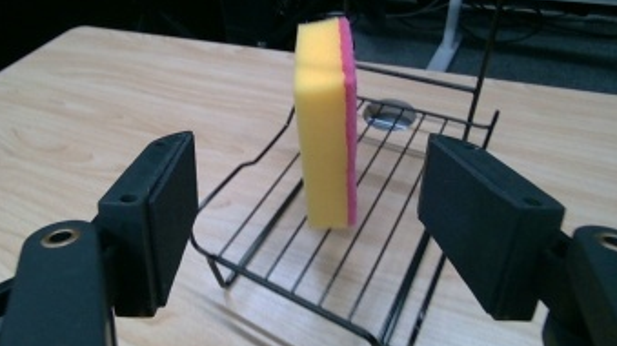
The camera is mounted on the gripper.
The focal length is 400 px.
The breadth of the sponge is about 2.7cm.
From one end to the other, the sponge is roughly 12.4cm.
Checking the rack against the sponge, the farther from the camera turns out to be the rack.
Measured point to point, the sponge at (326, 79) and the rack at (357, 274) are 14.5cm apart.
